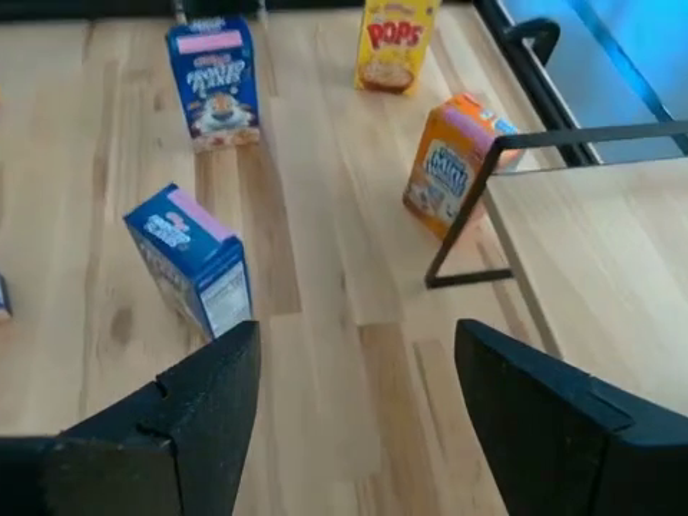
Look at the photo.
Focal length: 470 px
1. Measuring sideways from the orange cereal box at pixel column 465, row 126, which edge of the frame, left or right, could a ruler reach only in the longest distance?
Left.
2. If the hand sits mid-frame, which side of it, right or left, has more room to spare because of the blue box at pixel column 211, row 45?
Right.
